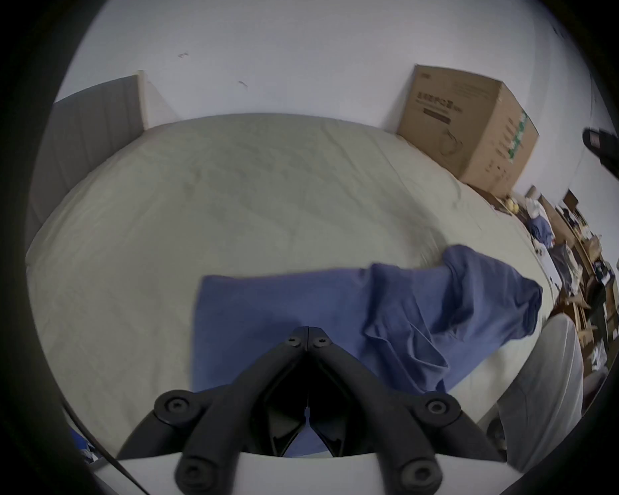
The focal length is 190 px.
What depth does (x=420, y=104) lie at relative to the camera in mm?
710

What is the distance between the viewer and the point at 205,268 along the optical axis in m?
0.187

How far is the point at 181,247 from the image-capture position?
0.199 m

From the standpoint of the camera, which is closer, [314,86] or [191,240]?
[191,240]

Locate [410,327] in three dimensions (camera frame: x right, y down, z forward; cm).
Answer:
(9.9, 7.8, 15.7)

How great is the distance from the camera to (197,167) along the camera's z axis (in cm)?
33.1

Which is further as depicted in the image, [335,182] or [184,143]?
[184,143]

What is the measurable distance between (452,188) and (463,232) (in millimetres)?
262

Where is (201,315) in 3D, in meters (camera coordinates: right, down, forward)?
(-0.099, 0.063, 0.149)

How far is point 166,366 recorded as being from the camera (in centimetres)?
11.3

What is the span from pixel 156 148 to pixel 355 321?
0.702 metres

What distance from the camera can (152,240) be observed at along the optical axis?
0.647ft

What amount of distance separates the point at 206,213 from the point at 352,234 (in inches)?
8.32

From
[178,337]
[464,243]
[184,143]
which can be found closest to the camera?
[178,337]

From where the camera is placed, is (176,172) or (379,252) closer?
(379,252)

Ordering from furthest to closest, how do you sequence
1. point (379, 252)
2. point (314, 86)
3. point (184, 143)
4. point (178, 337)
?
point (314, 86), point (184, 143), point (379, 252), point (178, 337)

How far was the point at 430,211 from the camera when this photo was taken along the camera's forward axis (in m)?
0.343

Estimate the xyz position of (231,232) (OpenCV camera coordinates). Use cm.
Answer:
(-9.9, -1.9, 22.7)

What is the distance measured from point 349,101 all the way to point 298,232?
1001mm

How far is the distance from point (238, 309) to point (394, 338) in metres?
0.146

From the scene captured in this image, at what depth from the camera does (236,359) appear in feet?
0.413

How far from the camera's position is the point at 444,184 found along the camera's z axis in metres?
0.488

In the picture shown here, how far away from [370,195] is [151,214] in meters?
0.382
